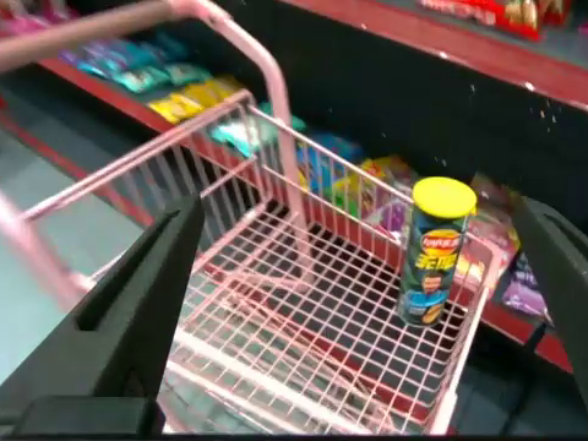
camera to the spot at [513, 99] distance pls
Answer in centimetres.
I'd say 75.7 cm.

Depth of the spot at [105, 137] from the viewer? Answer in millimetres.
The spot at [105, 137] sits about 1793 mm away.

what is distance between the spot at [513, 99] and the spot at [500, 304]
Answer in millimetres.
I get 403 mm.

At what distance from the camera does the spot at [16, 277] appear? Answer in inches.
Somewhere near 53.9 in.

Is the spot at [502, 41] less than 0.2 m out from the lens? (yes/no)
no

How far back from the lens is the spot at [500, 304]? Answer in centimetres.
Estimated at 68.6 cm.

